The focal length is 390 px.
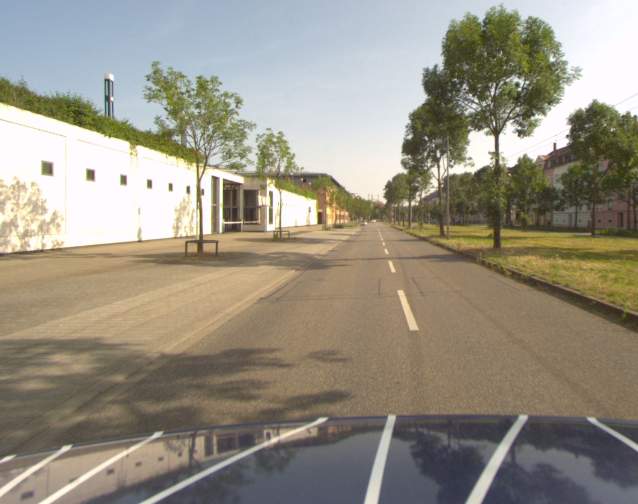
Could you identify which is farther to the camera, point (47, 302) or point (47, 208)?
point (47, 208)

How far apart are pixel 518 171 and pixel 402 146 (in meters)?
17.1

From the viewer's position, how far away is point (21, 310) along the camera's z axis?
8.23m

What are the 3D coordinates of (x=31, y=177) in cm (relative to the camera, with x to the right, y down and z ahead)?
(-1080, -301, 1742)

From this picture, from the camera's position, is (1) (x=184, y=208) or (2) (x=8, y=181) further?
(1) (x=184, y=208)

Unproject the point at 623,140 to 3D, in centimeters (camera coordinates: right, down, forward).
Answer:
(1956, -710, 2120)

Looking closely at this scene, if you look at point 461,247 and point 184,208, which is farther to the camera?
point 184,208

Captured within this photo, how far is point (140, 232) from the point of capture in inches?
961

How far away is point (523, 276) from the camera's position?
899 centimetres

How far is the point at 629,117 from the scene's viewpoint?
73.9ft

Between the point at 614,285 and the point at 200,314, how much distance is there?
332 inches

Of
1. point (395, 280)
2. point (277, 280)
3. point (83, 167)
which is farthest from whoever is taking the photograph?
point (83, 167)

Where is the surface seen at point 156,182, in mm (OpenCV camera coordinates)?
(-9458, -4343, 25815)

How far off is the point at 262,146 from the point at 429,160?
12.5 metres

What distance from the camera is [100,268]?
13860 mm

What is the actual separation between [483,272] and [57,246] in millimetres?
17435

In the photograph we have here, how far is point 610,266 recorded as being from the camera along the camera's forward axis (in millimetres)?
10087

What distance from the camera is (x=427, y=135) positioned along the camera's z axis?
23.5m

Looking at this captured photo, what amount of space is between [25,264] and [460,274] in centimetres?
1414

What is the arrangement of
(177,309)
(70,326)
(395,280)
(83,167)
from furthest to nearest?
(83,167), (395,280), (177,309), (70,326)

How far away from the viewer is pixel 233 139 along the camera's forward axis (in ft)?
47.9

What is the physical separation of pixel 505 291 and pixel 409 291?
7.07 feet

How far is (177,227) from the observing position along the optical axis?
28496mm
